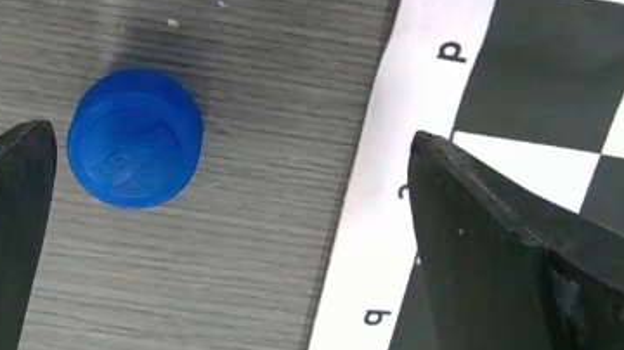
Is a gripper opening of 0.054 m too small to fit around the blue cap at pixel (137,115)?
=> No.
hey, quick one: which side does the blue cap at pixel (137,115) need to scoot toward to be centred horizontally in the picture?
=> Right.
